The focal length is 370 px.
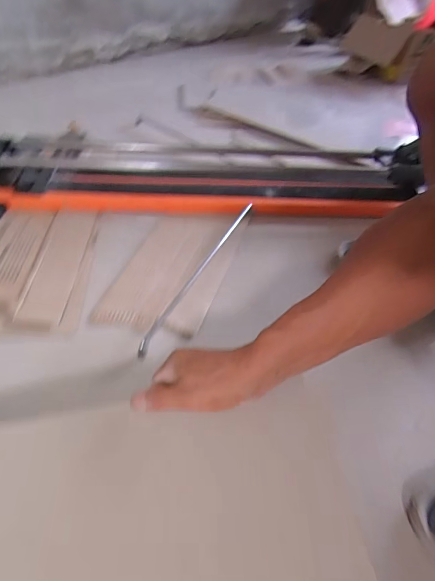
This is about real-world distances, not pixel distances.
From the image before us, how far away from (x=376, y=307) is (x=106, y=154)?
65.5cm

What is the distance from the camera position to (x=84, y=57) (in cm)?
143.8

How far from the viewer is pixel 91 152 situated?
0.763 meters

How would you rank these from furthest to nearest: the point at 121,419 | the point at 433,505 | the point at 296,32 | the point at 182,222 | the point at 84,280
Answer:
the point at 296,32
the point at 182,222
the point at 84,280
the point at 121,419
the point at 433,505

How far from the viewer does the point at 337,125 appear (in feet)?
5.074

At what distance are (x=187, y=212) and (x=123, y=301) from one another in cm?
27.2

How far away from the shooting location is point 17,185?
2.588 feet

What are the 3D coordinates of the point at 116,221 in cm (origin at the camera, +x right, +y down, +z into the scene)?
(-20.8, -14.4, 74.2)

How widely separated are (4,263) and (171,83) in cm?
108.8

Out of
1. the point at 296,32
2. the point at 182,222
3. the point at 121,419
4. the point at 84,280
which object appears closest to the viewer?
the point at 121,419

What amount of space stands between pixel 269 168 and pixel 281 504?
2.042ft

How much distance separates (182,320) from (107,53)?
1.445 m

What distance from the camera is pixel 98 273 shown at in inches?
25.31

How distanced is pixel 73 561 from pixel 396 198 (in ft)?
2.840

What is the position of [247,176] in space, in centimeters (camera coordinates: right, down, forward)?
(6.6, -26.3, 83.6)

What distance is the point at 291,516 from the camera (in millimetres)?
479

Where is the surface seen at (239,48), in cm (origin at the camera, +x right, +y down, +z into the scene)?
(10.7, -119.0, 174.1)

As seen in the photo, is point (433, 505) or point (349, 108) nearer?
point (433, 505)

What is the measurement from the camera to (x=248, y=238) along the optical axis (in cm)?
73.4

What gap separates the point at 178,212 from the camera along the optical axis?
0.786 m

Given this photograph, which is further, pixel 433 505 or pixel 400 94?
pixel 400 94

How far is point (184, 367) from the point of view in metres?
0.354

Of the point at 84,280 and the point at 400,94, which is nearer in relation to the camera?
the point at 84,280
